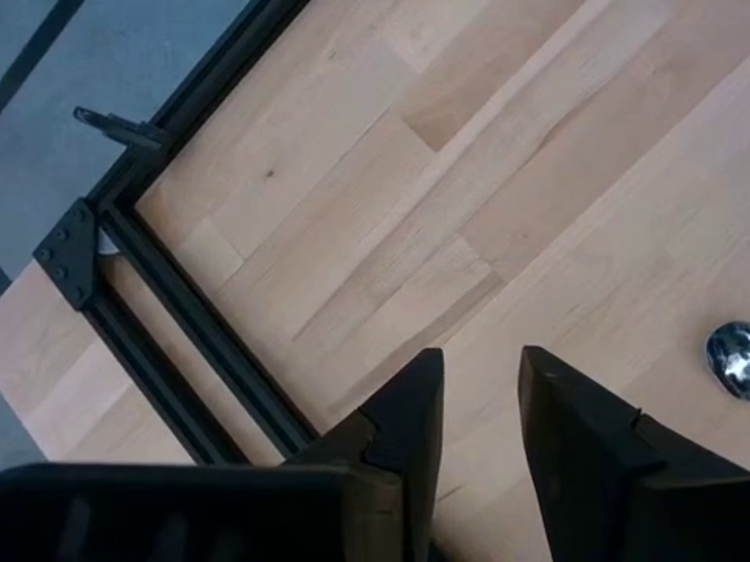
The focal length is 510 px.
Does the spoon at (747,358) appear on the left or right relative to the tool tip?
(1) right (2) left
(1)
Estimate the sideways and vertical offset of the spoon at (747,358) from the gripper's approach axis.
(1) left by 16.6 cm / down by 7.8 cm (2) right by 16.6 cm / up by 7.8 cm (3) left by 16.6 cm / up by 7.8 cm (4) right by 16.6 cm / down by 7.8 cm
(4)
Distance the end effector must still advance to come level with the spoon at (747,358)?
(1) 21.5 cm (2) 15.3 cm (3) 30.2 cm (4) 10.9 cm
(2)
